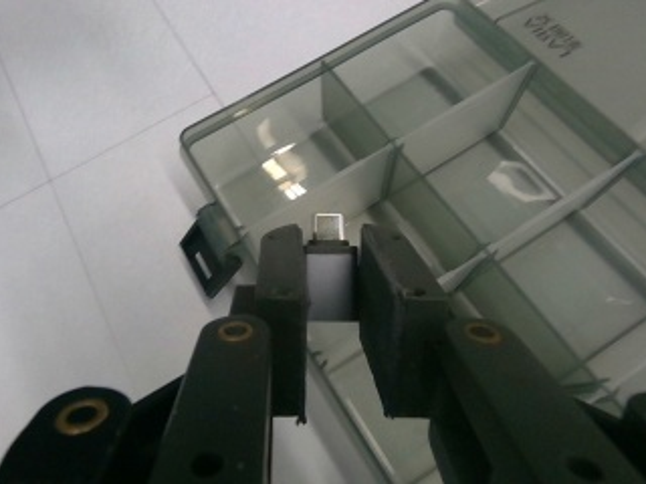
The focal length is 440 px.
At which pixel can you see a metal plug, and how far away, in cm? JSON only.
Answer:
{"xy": [328, 265], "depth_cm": 10.0}

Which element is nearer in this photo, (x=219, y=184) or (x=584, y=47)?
(x=219, y=184)

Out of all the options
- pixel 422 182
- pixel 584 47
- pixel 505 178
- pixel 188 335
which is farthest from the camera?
pixel 584 47

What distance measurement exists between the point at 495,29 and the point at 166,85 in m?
0.157

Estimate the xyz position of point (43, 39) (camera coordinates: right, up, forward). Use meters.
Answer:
(-0.162, 0.117, 0.240)

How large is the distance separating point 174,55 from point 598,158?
0.696ft

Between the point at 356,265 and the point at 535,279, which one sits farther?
the point at 535,279

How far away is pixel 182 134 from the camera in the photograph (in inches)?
6.28

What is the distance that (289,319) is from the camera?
77mm

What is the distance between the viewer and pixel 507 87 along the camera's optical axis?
0.561 ft

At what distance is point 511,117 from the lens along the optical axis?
20.6cm

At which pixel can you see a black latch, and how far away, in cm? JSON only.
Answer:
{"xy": [208, 253], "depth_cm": 16.6}

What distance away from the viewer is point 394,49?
0.653 feet

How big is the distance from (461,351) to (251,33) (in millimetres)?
221

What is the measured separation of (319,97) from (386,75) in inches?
1.89

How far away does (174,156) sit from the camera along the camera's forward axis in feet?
0.683

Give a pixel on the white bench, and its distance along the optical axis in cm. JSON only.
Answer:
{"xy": [15, 202], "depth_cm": 20.2}

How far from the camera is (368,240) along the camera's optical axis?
9.6 cm

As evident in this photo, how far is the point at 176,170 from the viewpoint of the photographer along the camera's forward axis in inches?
8.08

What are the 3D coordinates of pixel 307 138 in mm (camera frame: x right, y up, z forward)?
(-8, 49, 208)
